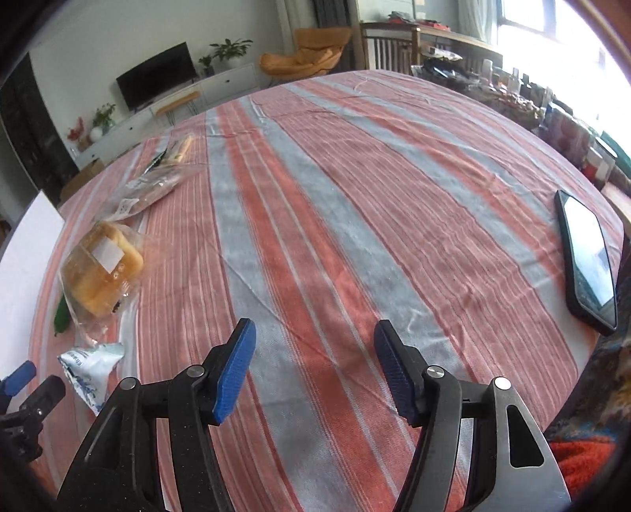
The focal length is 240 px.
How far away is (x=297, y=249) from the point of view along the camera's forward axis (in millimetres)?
169

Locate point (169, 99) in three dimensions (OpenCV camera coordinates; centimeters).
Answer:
(-150.4, -170.0, 182.8)

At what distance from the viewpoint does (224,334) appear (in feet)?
0.455

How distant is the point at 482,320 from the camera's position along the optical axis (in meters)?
0.117

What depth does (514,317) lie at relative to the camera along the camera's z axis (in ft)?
0.367

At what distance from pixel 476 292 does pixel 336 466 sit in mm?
130

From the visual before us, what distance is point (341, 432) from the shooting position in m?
0.097

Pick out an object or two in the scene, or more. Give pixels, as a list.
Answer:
- phone (588, 260)

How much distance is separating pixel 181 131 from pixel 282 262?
1.439 ft

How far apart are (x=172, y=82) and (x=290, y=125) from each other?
9.023 ft

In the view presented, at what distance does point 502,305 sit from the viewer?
0.390 feet

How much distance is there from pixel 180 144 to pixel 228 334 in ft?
1.068

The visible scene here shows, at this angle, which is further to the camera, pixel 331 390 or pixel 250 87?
pixel 250 87

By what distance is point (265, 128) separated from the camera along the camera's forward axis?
1.022 ft

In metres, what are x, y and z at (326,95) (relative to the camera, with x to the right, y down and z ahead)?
(0.027, -0.306, 0.379)

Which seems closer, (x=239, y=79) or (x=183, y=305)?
(x=183, y=305)

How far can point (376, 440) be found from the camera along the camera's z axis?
0.092m

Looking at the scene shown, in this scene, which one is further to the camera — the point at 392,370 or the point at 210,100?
the point at 210,100
